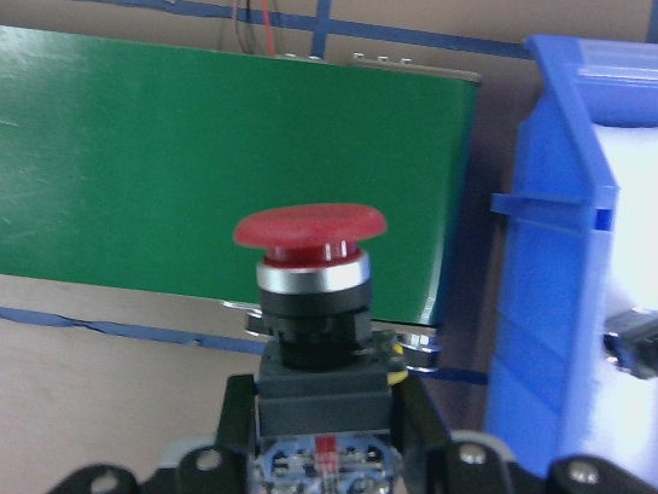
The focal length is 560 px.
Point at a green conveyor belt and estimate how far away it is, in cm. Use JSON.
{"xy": [135, 144], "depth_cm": 34.0}
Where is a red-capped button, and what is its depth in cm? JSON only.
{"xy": [310, 233], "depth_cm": 14.7}
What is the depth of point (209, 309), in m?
0.416
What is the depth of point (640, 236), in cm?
36.8
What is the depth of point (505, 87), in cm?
40.0
